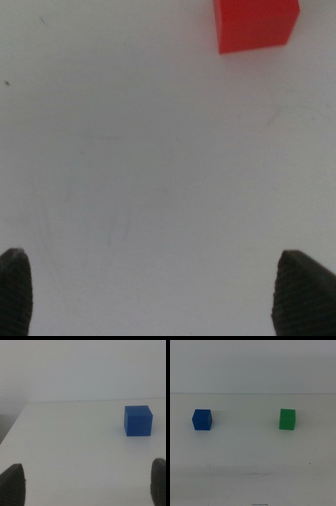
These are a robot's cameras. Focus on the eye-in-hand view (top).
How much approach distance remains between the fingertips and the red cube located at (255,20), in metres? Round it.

about 0.20 m

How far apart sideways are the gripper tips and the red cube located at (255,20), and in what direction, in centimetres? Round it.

right by 7 cm

